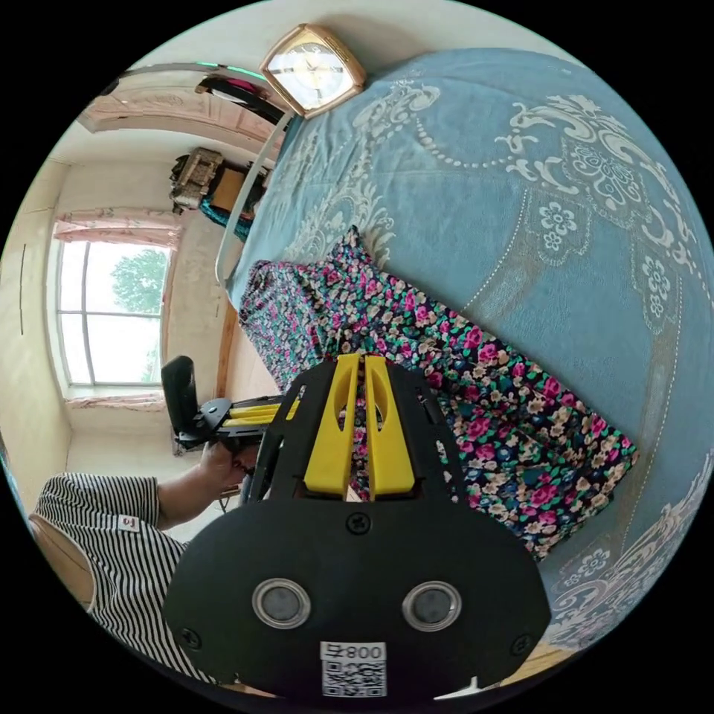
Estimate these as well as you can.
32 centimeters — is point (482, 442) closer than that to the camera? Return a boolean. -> True
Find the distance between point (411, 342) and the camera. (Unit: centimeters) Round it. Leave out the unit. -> 24
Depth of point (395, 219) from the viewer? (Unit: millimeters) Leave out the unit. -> 278
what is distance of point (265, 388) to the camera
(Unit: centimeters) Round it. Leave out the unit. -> 228
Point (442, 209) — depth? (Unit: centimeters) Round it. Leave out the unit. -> 23
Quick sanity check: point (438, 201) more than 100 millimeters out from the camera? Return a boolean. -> True
